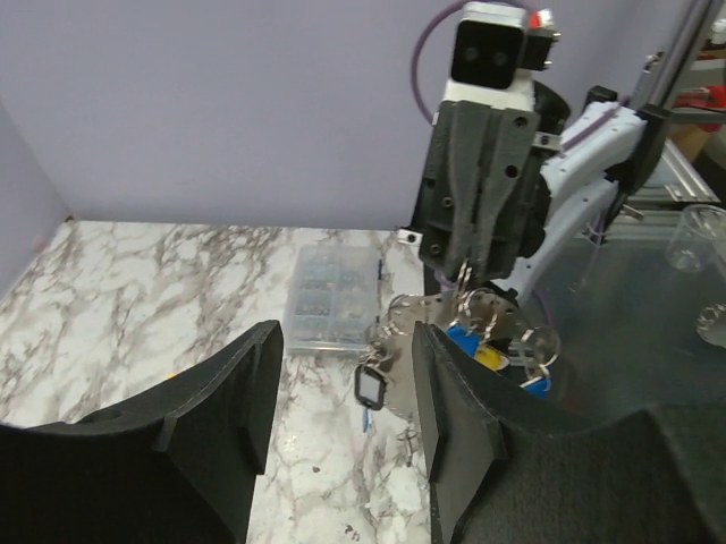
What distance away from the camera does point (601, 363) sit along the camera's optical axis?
2.130 feet

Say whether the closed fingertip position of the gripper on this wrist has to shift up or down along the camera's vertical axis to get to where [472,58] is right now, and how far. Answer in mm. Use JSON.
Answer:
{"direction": "up", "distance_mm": 154}

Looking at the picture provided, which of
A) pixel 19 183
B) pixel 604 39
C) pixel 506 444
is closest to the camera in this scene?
pixel 506 444

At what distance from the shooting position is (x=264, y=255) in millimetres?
809

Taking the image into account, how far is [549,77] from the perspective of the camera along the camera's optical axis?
66.3cm

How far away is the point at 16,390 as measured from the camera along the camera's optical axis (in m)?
0.626

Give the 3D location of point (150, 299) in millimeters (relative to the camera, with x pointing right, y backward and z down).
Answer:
(-362, -740, 37)

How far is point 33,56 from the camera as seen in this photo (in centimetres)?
67.9

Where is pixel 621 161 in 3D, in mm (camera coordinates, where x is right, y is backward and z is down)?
(292, -507, -134)

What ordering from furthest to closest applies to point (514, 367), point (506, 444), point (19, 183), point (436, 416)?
1. point (19, 183)
2. point (514, 367)
3. point (436, 416)
4. point (506, 444)

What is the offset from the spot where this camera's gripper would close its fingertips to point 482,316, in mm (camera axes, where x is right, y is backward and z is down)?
(62, -62, 0)

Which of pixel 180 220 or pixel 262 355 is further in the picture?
pixel 180 220

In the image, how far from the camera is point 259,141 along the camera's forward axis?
766 mm

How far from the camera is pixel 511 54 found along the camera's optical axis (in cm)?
26.5

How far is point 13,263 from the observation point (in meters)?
0.772

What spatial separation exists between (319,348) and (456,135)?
44.4cm

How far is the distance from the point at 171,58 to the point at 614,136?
24.55 inches

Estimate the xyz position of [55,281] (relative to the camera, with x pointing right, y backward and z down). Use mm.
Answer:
(-546, -769, 7)

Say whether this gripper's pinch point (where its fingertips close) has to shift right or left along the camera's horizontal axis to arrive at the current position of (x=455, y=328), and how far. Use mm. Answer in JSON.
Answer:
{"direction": "right", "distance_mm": 48}

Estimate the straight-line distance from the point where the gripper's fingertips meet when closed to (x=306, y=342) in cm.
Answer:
51.1

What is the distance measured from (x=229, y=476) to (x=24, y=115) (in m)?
0.917

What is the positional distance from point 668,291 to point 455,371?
80.9 cm

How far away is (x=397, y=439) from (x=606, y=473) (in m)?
0.568

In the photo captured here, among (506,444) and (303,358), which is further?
(303,358)

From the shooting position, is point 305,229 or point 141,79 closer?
point 141,79

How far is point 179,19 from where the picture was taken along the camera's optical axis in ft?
2.072
